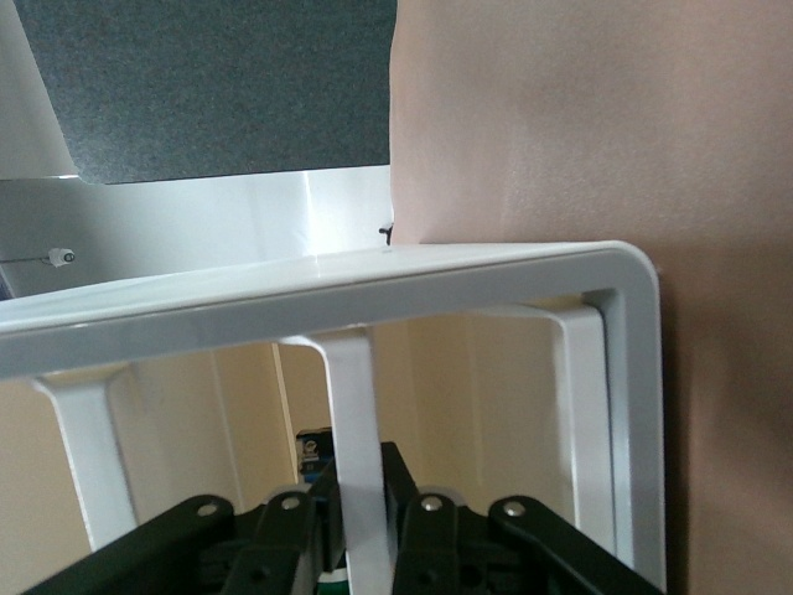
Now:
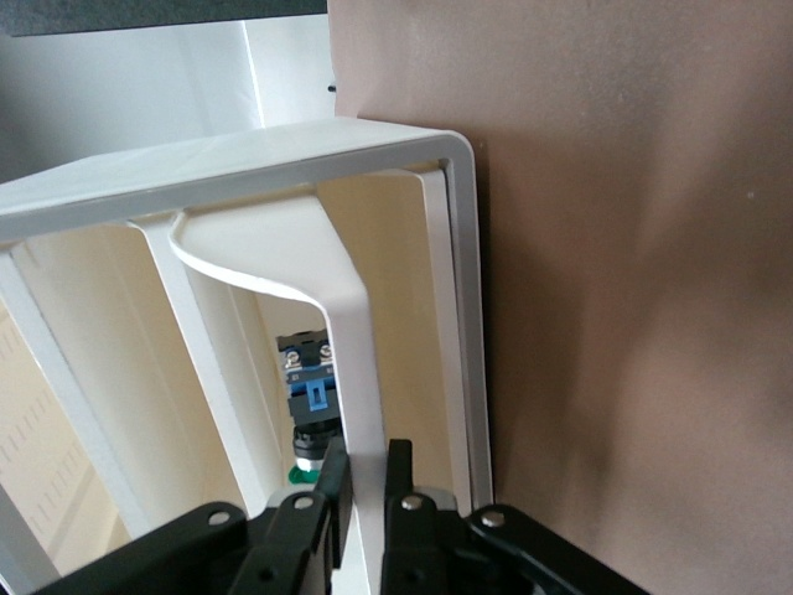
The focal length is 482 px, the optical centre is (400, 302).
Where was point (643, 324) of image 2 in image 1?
out of view
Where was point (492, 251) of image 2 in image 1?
[684, 450]
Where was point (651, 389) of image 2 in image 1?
out of view
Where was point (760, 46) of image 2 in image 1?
out of view
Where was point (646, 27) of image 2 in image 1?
out of view
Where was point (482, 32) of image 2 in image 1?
[668, 87]
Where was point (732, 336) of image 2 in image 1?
out of view
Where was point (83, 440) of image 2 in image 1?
out of view
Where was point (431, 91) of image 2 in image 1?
[543, 198]
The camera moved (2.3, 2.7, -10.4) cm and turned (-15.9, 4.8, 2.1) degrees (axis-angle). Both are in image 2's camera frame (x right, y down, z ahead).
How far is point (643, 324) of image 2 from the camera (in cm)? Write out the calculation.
Match in image 1: out of view, so can't triangulate
Depth: about 15.5 cm
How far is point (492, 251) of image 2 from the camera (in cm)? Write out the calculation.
Match in image 1: (684, 450)
Lens distortion: small
Without the rotation = (684, 450) rotated by (15.9, -4.8, -2.1) degrees = (624, 300)
Shift in x = 624 - 492 = 132 px
Pixels from centre = 624 - 400 = 224 px
Depth = (focal length * move right - pixels from centre * move ahead) / shift = (482 * 2.3 - 224 * (-10.4)) / 132 = (1108.6 - (-2329.6)) / 132 = 3438.2 / 132 = 26.0 cm
